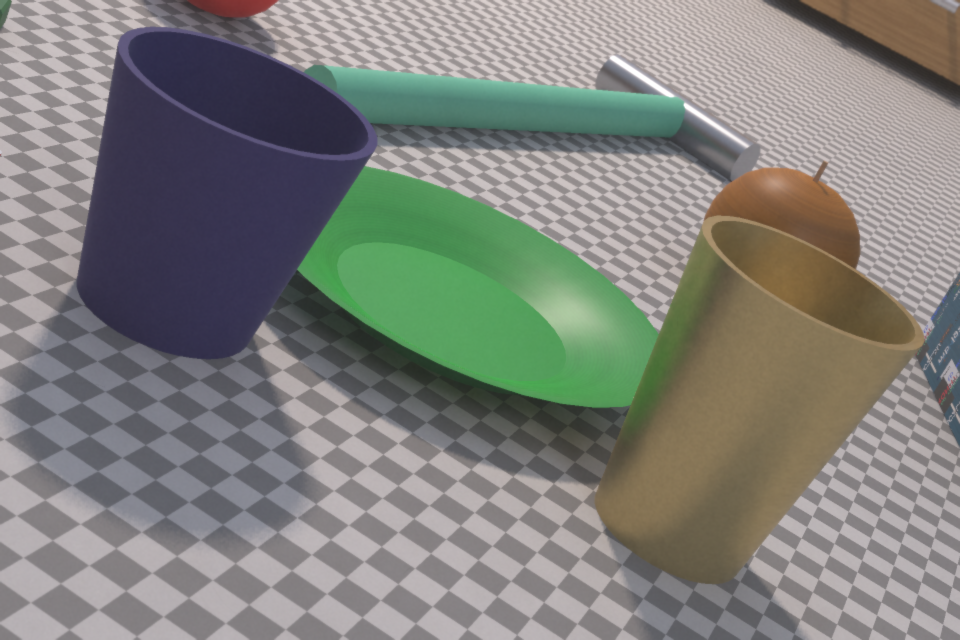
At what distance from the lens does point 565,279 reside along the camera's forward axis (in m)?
0.623

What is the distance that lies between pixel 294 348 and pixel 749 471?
15.0cm

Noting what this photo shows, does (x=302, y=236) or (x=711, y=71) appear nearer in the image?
(x=302, y=236)

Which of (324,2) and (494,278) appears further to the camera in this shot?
(324,2)

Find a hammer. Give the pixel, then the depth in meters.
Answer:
(548, 108), 0.817 meters

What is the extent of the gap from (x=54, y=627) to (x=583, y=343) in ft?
0.943

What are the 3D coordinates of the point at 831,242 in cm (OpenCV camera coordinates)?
(15.5, -3.4, 69.1)

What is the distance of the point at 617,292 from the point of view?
2.037ft

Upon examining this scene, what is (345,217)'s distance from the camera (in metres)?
0.592

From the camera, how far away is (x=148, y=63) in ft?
1.553

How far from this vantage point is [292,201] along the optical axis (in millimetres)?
443

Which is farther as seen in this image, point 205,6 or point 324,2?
point 324,2

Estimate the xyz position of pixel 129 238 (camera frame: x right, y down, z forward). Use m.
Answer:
(-0.101, -0.023, 0.449)

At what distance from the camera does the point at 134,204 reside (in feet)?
1.455

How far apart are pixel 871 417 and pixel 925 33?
98.4cm

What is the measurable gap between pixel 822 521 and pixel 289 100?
0.790 feet

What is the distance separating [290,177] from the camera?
436 millimetres

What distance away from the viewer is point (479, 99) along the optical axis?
76.9cm
